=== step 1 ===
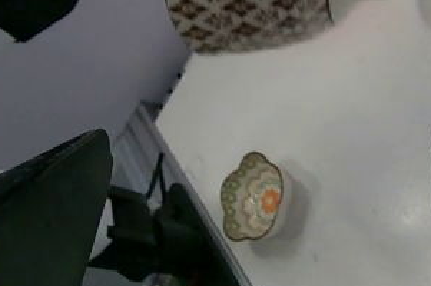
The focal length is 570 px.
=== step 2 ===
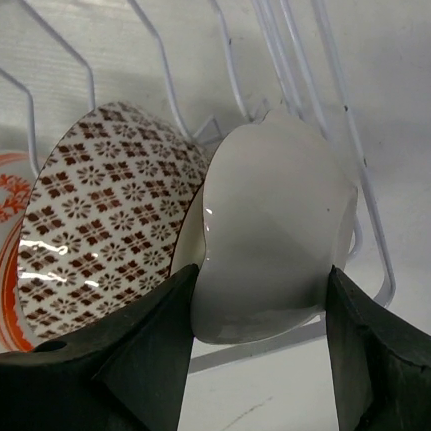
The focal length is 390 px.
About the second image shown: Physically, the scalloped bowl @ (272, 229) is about 8 cm in length.
